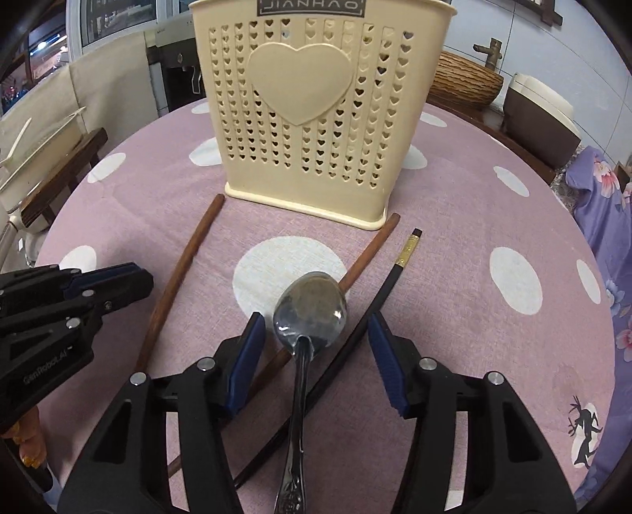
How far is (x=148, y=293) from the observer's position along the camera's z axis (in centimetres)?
12.5

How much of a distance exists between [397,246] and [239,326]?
0.12m

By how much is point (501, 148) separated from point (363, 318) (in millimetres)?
462

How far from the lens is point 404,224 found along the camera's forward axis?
0.18 metres

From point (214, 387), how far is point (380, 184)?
138mm

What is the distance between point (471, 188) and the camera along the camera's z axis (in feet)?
0.74

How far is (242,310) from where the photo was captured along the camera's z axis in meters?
0.13

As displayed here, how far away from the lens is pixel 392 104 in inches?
3.93

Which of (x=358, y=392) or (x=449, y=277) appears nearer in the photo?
(x=358, y=392)

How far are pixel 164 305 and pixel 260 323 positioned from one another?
0.217ft

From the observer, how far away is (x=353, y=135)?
0.408 feet

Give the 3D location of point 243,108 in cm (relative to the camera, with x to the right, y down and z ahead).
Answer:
(-4.5, -8.9, 12.3)

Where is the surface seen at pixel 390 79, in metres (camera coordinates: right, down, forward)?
(0.035, -0.083, 0.089)

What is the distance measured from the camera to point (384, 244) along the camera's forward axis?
0.17 meters

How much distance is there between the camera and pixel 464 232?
18.1cm

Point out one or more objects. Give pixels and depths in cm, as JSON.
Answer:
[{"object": "spoon", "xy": [307, 312], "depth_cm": 11.7}, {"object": "pink dotted tablecloth", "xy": [454, 221], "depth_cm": 18.8}, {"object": "brown chopstick", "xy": [369, 253], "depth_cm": 15.6}, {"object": "cream utensil holder", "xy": [312, 106], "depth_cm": 11.3}, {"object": "black chopstick", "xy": [379, 295], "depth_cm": 13.8}]

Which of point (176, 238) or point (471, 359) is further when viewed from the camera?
point (176, 238)

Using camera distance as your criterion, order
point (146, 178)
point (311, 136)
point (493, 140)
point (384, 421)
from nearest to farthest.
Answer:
point (384, 421)
point (311, 136)
point (146, 178)
point (493, 140)
